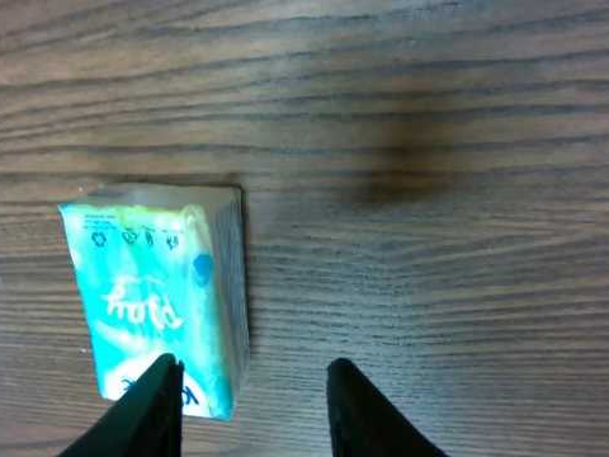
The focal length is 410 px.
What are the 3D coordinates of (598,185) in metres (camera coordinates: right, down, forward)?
(0.080, -0.012, 0.120)

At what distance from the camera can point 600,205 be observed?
4.79 inches

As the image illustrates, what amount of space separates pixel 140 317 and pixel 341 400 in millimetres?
72

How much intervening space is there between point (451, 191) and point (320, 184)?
0.126ft

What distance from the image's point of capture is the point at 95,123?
0.13 meters

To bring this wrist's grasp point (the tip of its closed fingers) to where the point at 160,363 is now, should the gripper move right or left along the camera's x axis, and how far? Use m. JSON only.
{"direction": "left", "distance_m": 0.021}

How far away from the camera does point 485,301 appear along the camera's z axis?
0.14 meters

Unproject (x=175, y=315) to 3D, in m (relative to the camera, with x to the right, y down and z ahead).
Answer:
(-0.038, 0.026, 0.120)

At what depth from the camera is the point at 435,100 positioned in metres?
0.12

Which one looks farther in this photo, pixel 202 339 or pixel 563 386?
pixel 563 386

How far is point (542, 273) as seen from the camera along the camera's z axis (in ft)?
0.43

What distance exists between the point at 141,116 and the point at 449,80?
9.4 centimetres

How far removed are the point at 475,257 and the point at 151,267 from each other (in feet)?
0.32

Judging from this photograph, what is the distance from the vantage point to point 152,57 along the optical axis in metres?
0.12

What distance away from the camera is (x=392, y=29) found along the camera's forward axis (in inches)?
4.45

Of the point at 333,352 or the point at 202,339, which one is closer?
the point at 202,339

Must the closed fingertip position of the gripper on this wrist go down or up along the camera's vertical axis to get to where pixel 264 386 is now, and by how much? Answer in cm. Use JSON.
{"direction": "down", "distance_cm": 2.7}

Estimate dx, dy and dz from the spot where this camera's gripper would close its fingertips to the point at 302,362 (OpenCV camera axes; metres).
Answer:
(0.008, 0.015, 0.059)

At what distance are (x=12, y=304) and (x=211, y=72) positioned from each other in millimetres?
132

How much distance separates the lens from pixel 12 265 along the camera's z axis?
0.518 ft

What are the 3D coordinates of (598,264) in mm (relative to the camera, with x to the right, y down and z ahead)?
(85, 11, 127)

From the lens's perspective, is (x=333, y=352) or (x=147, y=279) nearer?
(x=147, y=279)

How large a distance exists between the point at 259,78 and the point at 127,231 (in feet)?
0.20

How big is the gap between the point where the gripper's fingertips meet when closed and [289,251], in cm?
5.2

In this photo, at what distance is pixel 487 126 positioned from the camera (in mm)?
118
